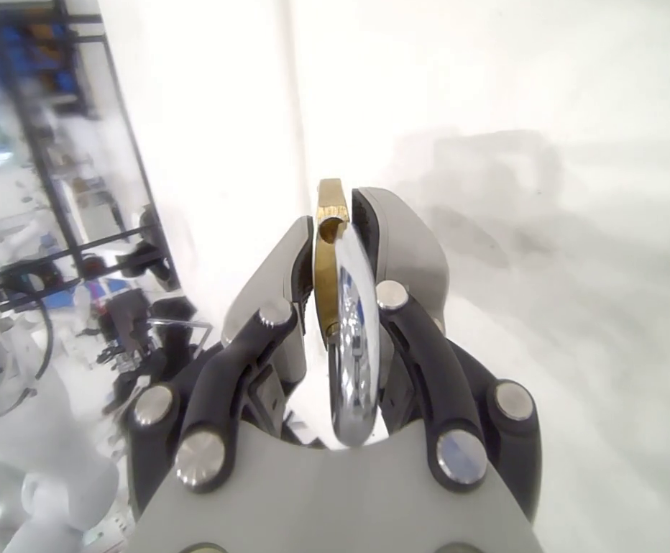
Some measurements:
### Relative to the small metal padlock seen at [325, 268], how far back does the surface at [502, 332] sit, in centimetres? Roughly is fine. Answer in JSON.
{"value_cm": 4}

### Relative to the surface at [497, 420], how far back does the surface at [181, 282] sit, in centimetres? Roughly is fine. Answer in JSON.
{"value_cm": 50}

### Relative to the surface at [616, 271], how far back does the surface at [290, 56] sit, in centimetres? Roughly is fine. Answer in JSON.
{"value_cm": 6}

### is the surface at [272, 439] closer than 3 centimetres to the camera
Answer in JSON.
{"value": false}

### What's the as-the-crow-flies distance from the surface at [497, 420] to the small metal padlock seen at [325, 268], in centimetres? Roughly is fine. Answer in JSON.
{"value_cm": 5}

### the camera and the surface at [183, 418] more than 20 centimetres apart? Answer in JSON.
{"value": false}

### Estimate the distance that separates the surface at [183, 418] and the surface at [616, 271]. (in centimetres) Roughly is fine. Answer in JSON.
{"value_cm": 12}

